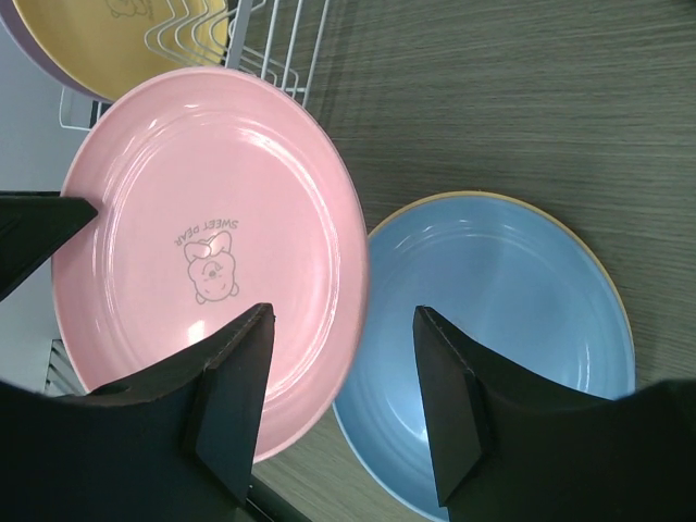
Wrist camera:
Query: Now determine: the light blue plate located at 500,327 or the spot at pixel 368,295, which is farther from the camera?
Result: The light blue plate located at 500,327.
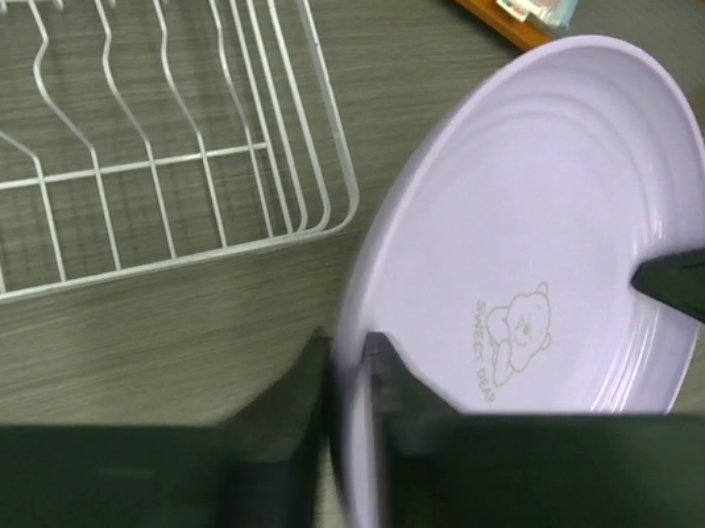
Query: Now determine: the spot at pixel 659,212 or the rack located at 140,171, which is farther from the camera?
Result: The rack located at 140,171.
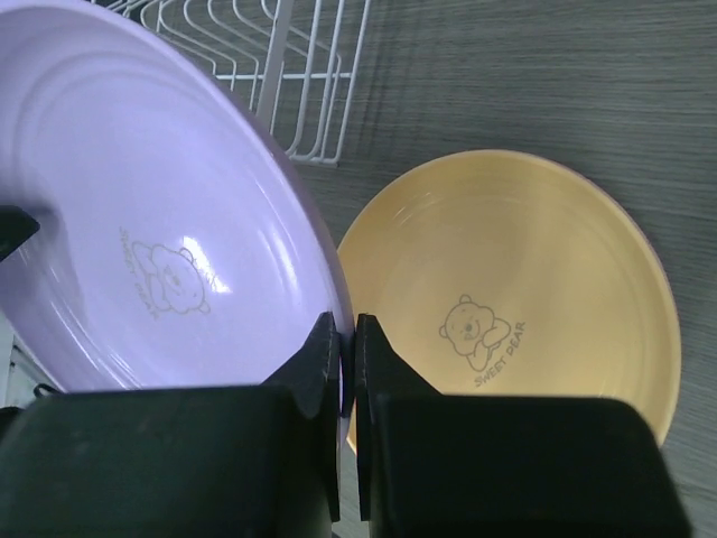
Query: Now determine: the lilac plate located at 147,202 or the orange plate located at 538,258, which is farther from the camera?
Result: The orange plate.
